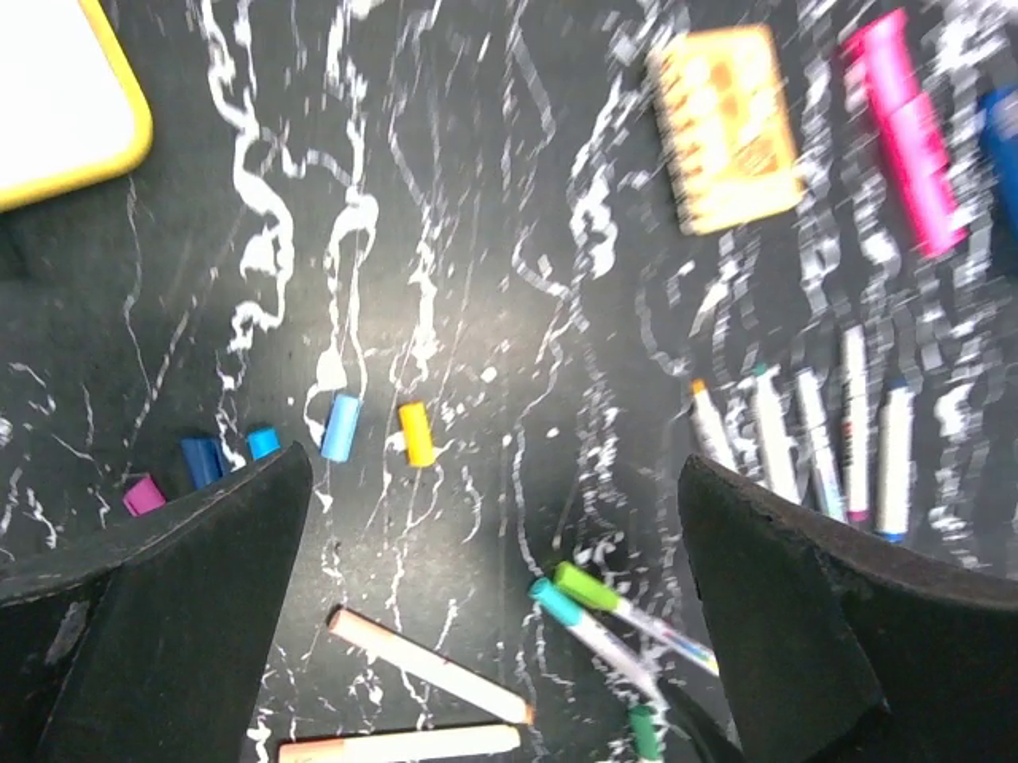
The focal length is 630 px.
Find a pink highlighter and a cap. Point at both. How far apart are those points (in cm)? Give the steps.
Pink highlighter: pixel (902, 110), depth ≈ 39.9 cm
Cap: pixel (575, 580), depth ≈ 33.9 cm
Offset across the image ≈ 36.0 cm
Depth offset = 39.9 - 33.9 = 6.0 cm
Straight-line distance = √(offset across the image² + depth offset²) = √(36.0² + 6.0²) = 36.5 cm
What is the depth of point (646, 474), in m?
0.361
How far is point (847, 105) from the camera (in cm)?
39.8
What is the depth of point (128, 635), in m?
0.078
